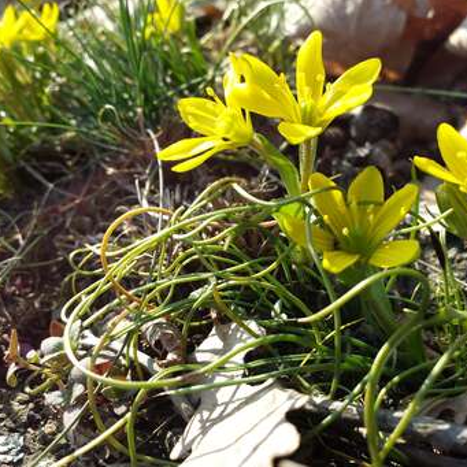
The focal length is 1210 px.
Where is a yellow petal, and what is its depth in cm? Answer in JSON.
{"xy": [311, 69], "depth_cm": 20.2}
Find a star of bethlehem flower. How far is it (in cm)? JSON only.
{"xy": [308, 91], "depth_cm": 19.9}
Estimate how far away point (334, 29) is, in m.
0.29
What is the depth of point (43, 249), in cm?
25.7
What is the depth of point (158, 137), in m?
0.26
